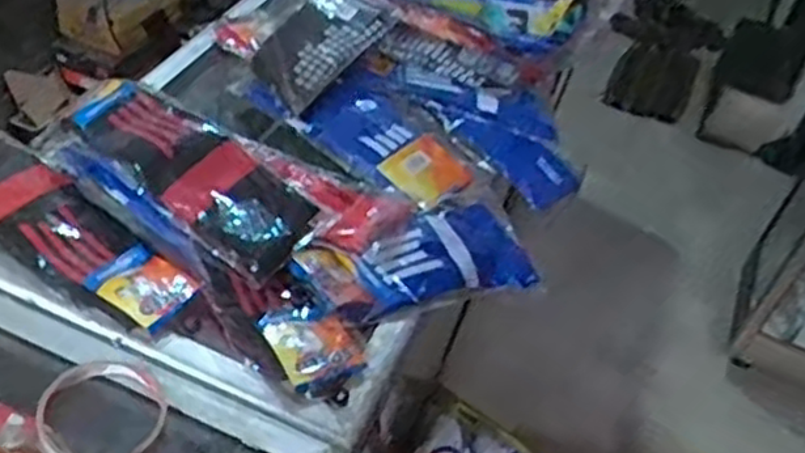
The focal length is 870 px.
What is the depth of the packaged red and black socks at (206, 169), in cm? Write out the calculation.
Edges: (92, 94), (290, 251)
Real span ≈ 21.3 cm
Apparent span = √((290 − 92)² + (251 − 94)²) = 253 px
Distance from the camera = focal length × real span / apparent span = 870 × 21.3 / 253 = 73.2 cm
